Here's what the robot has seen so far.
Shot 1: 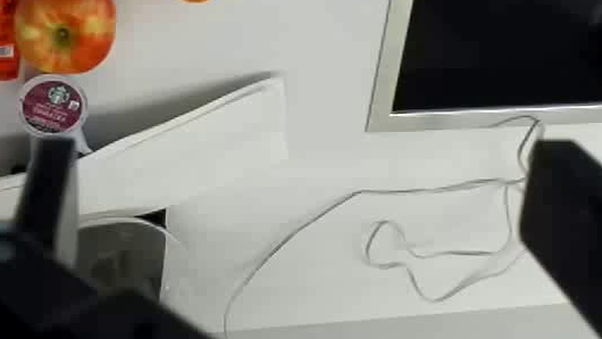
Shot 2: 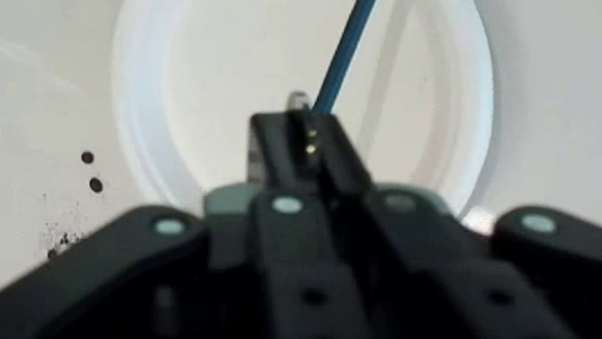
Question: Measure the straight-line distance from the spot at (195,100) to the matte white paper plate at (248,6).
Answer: ~0.066 m

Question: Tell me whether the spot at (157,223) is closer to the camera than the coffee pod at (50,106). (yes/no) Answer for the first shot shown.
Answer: no

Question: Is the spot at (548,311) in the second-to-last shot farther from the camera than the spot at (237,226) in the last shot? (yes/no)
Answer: yes

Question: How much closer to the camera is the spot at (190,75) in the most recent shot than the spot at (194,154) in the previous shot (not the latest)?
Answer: 0.139 m

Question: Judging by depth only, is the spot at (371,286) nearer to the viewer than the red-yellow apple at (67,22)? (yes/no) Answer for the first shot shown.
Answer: no

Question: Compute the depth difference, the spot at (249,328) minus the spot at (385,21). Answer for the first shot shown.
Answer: ~0.129 m

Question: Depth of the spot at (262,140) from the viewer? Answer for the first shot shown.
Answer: ~0.657 m

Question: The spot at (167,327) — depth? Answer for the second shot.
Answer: ~0.121 m

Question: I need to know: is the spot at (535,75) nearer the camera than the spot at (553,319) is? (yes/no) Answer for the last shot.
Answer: no

